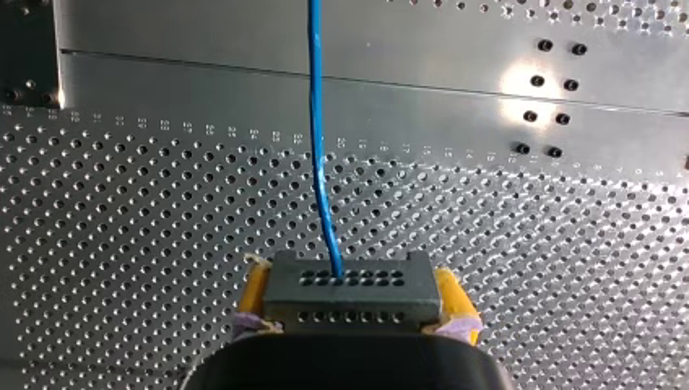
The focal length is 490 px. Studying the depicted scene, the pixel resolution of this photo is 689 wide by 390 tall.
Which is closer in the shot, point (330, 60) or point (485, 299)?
point (330, 60)

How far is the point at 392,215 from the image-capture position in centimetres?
47.3

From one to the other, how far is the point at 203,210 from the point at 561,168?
339 mm

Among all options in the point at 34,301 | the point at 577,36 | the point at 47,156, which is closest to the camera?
the point at 577,36

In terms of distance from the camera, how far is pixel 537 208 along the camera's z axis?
1.542ft

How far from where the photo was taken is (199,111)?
1.442 feet

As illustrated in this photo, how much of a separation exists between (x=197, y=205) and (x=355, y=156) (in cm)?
15.8

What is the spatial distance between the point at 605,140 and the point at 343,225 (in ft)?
0.83

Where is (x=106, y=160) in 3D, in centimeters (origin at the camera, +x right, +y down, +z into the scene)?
(-22.1, -4.5, 45.2)

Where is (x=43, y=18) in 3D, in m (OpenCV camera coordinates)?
(-0.254, -0.159, 0.410)

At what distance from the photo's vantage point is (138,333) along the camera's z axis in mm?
508

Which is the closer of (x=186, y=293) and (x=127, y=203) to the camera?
(x=127, y=203)

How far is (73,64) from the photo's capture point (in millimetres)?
426

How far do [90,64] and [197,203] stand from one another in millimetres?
151

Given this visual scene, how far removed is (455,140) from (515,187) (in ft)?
0.25

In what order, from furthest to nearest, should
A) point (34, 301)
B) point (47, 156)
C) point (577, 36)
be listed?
point (34, 301) → point (47, 156) → point (577, 36)

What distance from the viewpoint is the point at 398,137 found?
0.45m

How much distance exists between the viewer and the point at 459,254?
0.48 metres

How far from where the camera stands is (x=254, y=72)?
0.43m

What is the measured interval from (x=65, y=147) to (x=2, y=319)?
20.2 cm

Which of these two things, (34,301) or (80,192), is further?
(34,301)

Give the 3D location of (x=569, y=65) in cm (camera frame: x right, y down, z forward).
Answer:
(19.5, -12.5, 42.9)

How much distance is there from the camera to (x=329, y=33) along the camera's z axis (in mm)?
420
